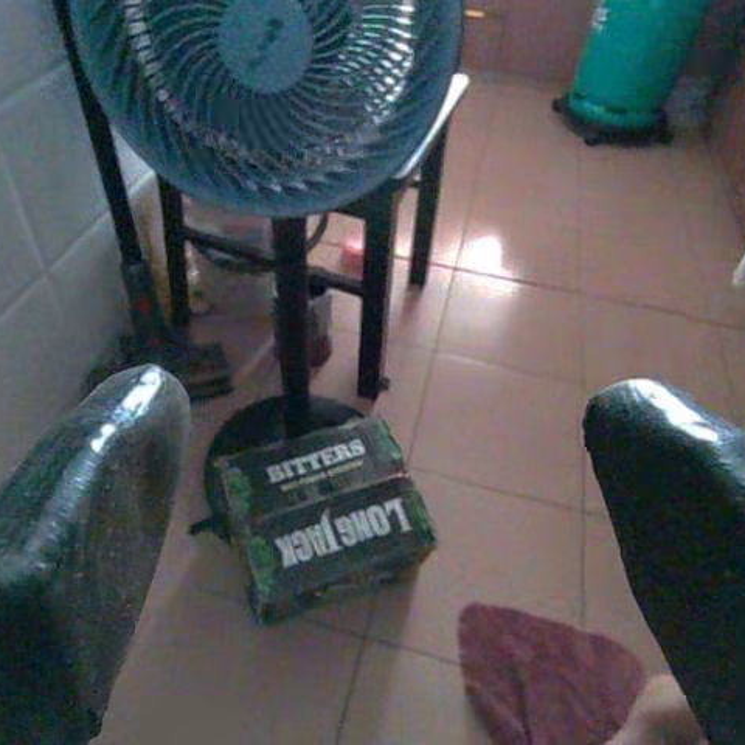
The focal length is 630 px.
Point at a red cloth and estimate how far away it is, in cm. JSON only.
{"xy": [550, 674], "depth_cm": 72.3}
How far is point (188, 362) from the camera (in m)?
0.978
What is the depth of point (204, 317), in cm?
109.1
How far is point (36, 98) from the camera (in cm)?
73.1
